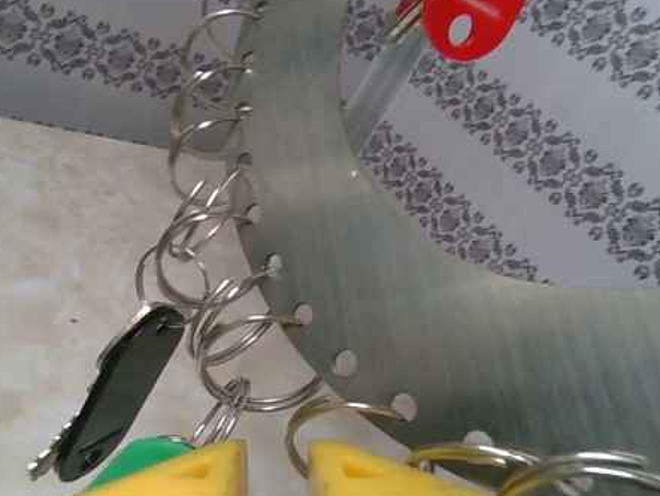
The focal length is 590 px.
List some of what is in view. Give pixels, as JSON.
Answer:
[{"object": "disc", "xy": [472, 254]}, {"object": "split ring", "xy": [359, 428]}]

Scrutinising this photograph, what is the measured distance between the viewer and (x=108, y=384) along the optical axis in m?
0.115

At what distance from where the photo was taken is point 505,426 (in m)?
0.075

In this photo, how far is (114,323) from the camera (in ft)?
1.395

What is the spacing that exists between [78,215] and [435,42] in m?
0.449

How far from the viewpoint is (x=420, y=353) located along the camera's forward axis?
0.082m

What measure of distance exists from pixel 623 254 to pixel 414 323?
1.982 feet

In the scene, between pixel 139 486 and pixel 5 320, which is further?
pixel 5 320

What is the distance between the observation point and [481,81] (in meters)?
0.755

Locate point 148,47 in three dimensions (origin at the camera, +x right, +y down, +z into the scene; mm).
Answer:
(-209, -231, 658)

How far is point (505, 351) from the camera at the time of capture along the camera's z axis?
0.250 feet

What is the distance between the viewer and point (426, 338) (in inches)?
3.24

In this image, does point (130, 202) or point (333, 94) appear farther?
point (130, 202)

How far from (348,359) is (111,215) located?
0.486 meters

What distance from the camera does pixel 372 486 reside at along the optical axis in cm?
7.4

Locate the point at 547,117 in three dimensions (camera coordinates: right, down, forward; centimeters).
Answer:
(24.6, -14.9, 69.0)
